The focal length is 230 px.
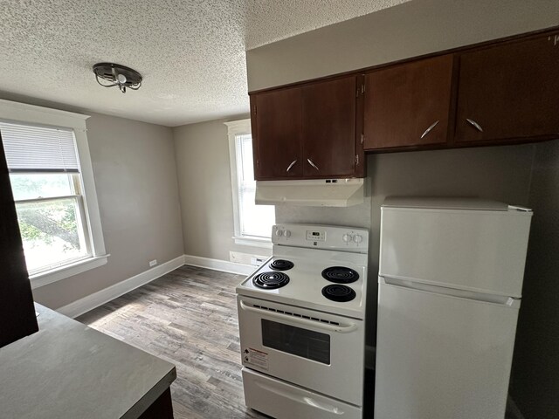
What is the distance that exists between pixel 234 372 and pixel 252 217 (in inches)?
82.5

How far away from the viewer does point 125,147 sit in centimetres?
323

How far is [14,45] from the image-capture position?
1458 mm

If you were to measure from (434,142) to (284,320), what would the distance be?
1333 millimetres

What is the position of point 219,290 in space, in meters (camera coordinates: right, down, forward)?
(-0.86, 1.17, 3.30)

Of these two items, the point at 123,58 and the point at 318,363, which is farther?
the point at 123,58

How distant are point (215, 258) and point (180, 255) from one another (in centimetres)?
73

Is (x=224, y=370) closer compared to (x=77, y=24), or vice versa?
(x=77, y=24)

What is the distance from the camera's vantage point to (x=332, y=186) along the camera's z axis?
1.59 metres

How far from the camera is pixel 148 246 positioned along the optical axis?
11.8 ft

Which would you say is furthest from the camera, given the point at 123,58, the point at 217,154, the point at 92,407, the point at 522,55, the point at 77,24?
the point at 217,154

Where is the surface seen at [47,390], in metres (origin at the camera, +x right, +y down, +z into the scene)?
(-0.71, 0.56, 0.70)

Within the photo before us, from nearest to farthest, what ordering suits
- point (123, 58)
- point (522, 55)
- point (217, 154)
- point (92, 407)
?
point (92, 407) → point (522, 55) → point (123, 58) → point (217, 154)

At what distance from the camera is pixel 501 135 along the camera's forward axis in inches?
45.9

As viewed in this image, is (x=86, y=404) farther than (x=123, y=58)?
No

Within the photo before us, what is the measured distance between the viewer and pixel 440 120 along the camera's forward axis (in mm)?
1252

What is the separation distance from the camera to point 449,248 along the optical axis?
1.14 metres

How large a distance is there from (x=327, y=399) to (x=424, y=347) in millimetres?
627

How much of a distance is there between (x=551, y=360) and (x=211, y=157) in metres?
3.91

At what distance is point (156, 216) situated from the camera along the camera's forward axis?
3.73m

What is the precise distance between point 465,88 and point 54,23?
7.47 feet

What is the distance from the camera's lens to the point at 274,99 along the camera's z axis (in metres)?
1.66

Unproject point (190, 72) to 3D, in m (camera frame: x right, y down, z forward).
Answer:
(-0.76, -1.17, 1.97)
